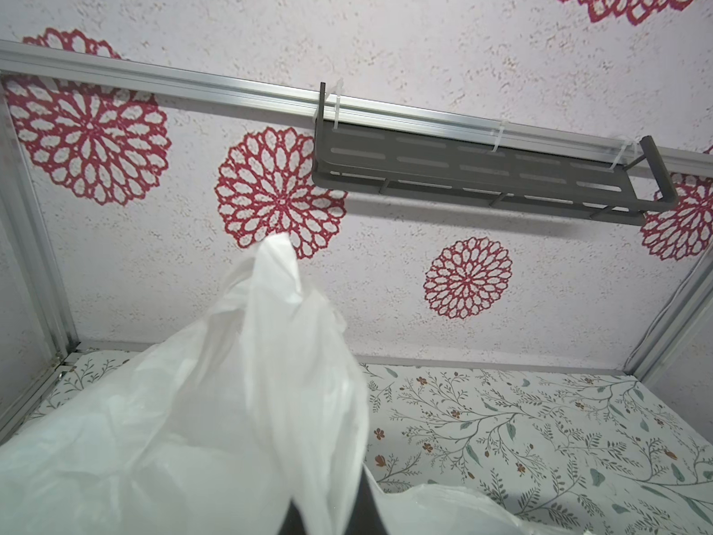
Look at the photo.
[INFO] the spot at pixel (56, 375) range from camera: 46.2cm.
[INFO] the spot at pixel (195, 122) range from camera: 41.1cm.
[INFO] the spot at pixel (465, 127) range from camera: 43.9cm.
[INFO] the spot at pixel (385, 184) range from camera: 37.8cm.
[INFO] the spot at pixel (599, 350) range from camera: 72.6cm.
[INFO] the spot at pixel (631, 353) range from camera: 74.1cm.
